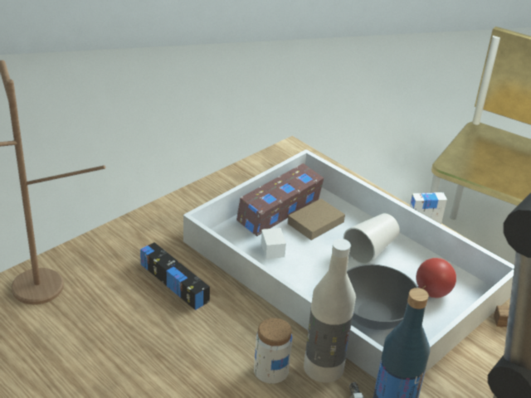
In this image, the depth of the spot at pixel (513, 167) is roughly 2.97 m.
The distance between the lens and the bottle @ (405, 352) is 1.35 m.
From where the picture was taken, the block @ (273, 243) is about 1.81 m away.
The distance between the lens and the spot at pixel (428, 190) is 3.63 m.
In this image, the depth of the cube @ (501, 316) is roughly 1.68 m.
The vector from the block @ (273, 243) to the box @ (279, 199) has a length of 0.12 m.
In camera coordinates, the spot at pixel (382, 339) has a depth of 1.65 m.
The direct distance between the cube @ (501, 316) and the bottle @ (405, 352) works out to 0.41 m.
